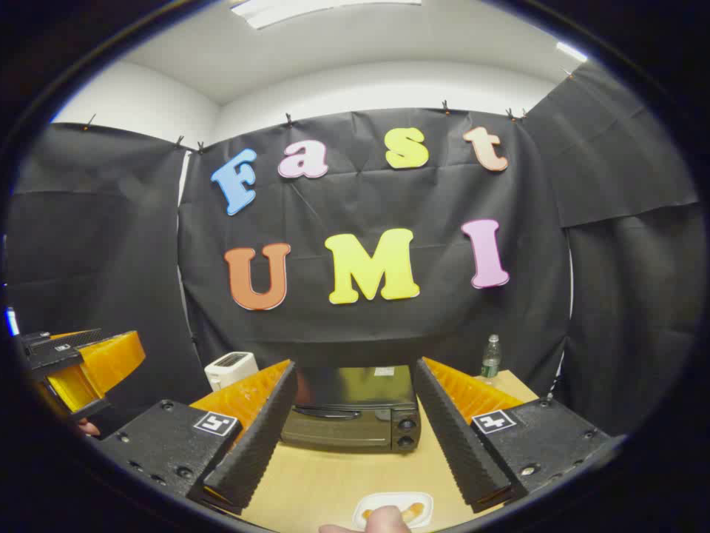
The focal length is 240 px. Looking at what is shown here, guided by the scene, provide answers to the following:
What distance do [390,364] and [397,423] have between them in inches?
19.67

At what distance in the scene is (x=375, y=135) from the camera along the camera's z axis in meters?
0.978

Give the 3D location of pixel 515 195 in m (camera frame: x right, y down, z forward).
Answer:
(0.747, -0.378, 0.870)

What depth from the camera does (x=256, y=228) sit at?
935 mm

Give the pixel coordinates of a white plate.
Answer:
[385,500]

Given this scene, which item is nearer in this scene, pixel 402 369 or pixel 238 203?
pixel 402 369

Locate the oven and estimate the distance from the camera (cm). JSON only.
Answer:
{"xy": [351, 414], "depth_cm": 36.7}

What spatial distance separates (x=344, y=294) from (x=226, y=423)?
0.843 metres

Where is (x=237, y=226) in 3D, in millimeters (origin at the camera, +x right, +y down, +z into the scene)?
(-508, -200, 922)

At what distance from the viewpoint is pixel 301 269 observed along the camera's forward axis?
3.000 feet

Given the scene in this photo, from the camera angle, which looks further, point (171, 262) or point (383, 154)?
point (383, 154)

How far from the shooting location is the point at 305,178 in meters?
0.953

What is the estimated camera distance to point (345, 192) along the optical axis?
94.5 cm

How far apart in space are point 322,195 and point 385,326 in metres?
0.651

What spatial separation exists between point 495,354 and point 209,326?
113.3 centimetres

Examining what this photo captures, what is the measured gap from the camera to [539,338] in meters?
0.792

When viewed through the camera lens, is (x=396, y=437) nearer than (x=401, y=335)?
Yes

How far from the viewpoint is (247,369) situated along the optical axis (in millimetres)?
698

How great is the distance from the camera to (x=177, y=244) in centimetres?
82.1
